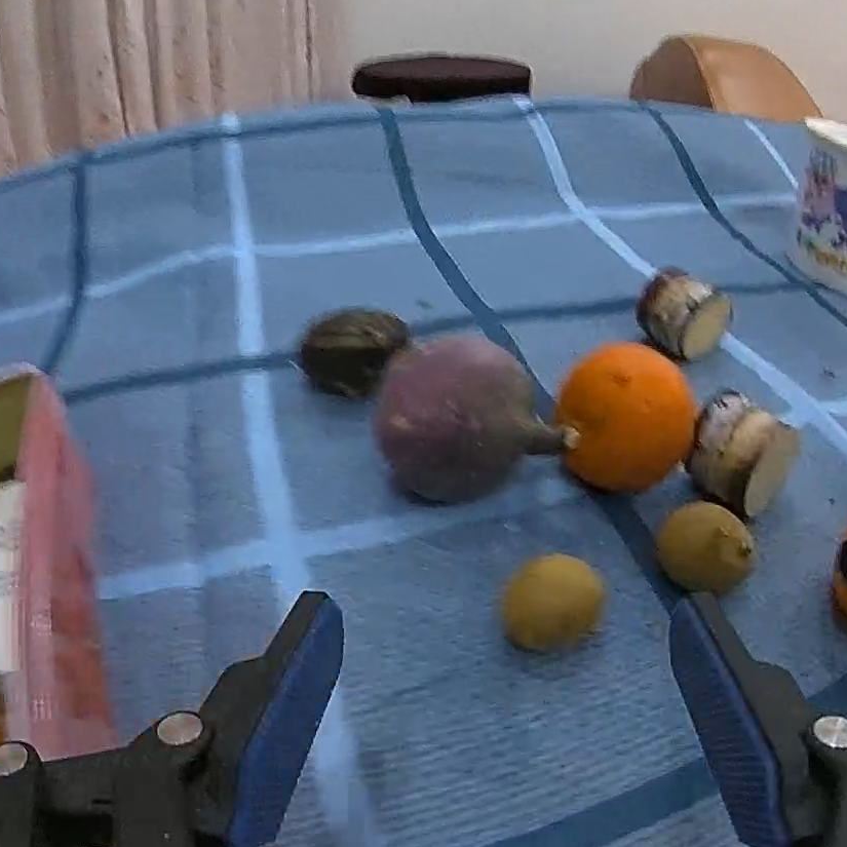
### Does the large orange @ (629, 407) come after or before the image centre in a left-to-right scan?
after

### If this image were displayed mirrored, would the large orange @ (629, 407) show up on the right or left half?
left

